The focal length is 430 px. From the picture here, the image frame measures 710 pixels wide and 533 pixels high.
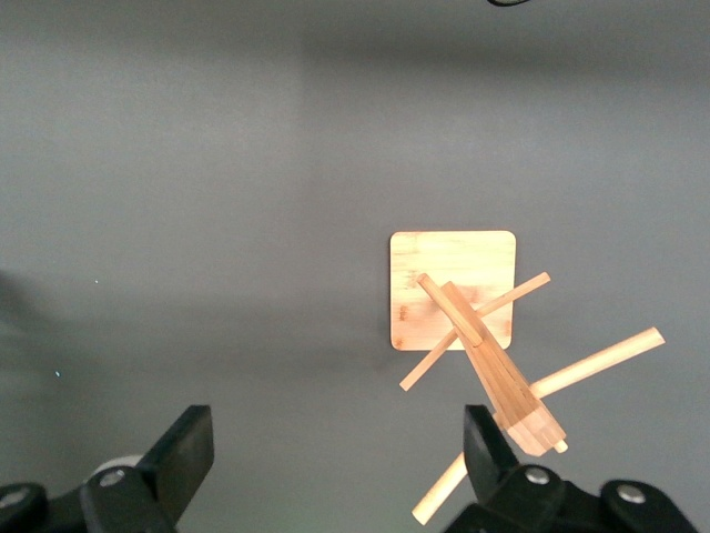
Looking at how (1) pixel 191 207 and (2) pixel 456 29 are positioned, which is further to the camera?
(1) pixel 191 207

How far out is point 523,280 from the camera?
22.52 inches

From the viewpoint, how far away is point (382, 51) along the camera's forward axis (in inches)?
20.80

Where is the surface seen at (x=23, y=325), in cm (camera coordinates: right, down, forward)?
(-48.3, 8.3, 61.3)

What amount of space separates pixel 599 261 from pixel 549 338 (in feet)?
0.397

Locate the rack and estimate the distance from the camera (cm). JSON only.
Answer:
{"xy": [477, 333], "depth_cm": 35.0}

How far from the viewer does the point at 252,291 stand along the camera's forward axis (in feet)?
1.937

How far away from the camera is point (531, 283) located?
1.382 feet

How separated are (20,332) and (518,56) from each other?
30.59 inches

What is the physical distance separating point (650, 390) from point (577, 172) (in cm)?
32.3

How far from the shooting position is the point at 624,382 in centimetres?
59.3

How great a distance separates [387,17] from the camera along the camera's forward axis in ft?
1.709

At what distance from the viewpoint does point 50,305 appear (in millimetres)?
606

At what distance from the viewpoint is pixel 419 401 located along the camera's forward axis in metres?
0.610

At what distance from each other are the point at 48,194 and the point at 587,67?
0.720 meters

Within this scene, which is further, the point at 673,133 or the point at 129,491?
the point at 673,133

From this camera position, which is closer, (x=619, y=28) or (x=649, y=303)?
(x=619, y=28)

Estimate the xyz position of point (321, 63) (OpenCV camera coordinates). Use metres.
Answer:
(-0.046, -0.255, 0.533)
